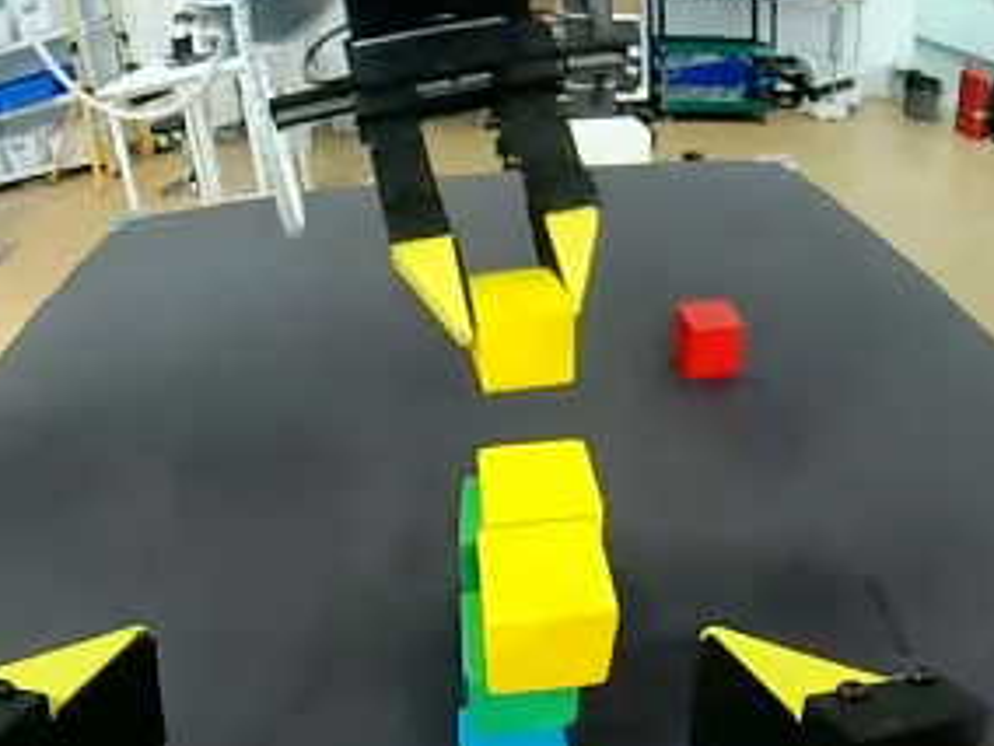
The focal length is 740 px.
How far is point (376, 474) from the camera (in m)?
0.339
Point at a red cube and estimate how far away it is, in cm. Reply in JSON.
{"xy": [705, 334], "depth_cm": 36.8}
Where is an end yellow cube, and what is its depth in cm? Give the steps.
Position in the image: (526, 478)
Edges: (477, 484), (596, 481)
Apparent span = √((596 - 477)² + (484 - 481)²) = 119 px
True span ≈ 3.1 cm
Depth = focal length · true span / apparent span = 740 · 3.1 / 119 = 19.3 cm
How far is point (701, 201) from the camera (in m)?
0.590
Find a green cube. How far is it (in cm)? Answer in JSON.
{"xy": [505, 712], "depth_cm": 18.6}
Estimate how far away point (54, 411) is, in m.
0.406
